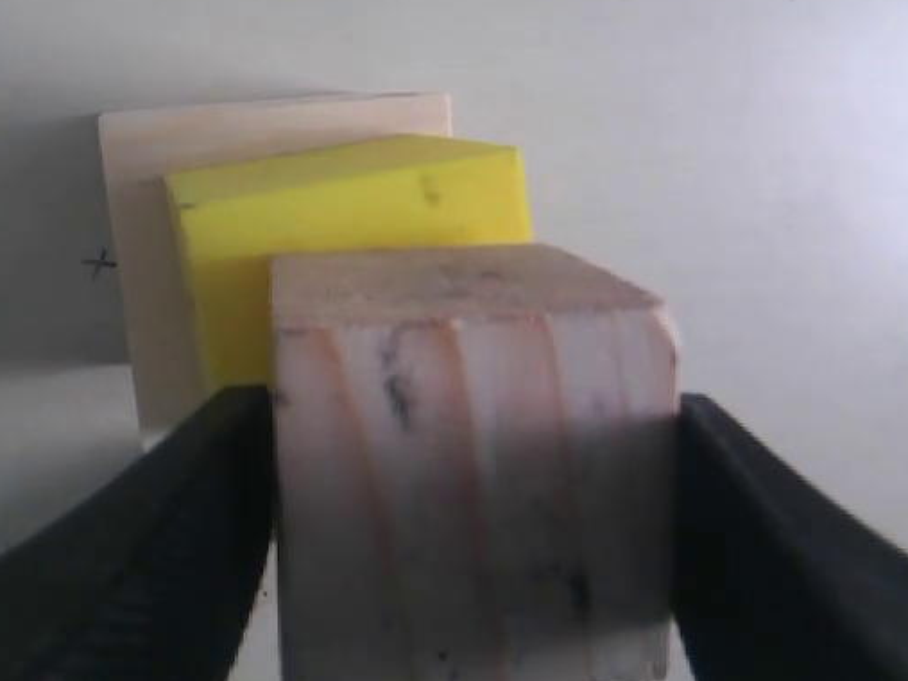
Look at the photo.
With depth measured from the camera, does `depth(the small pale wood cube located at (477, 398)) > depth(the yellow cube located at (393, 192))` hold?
no
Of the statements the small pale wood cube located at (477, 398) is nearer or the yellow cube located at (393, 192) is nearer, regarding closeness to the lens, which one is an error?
the yellow cube is nearer
